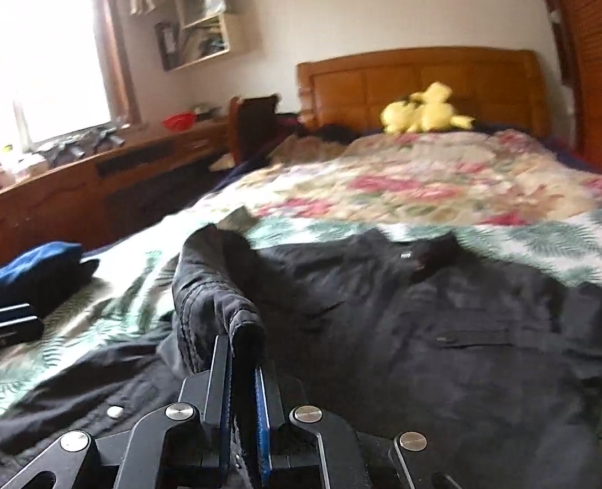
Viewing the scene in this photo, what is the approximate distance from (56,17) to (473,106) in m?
2.381

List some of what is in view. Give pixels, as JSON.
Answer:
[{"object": "jacket sleeve", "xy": [219, 312]}]

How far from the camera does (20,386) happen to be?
11.26 inches

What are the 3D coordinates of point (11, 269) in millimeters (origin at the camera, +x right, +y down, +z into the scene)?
(-498, 40, 432)

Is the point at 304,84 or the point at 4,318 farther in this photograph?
the point at 304,84

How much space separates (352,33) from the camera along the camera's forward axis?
170.6 centimetres

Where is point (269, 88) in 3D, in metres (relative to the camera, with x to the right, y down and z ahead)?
(-0.175, -1.019, 2.047)

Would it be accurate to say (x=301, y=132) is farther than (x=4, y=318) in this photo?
Yes

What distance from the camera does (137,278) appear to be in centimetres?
55.1

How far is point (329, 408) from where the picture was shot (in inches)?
10.69

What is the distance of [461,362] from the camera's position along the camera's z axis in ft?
0.958

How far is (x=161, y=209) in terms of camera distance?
1.529 metres

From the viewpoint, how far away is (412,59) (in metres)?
1.604

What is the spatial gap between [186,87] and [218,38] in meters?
0.496

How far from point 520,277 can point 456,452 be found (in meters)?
0.281

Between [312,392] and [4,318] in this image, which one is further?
[312,392]

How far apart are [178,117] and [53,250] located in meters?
1.642

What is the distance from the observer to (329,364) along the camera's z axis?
0.333 metres
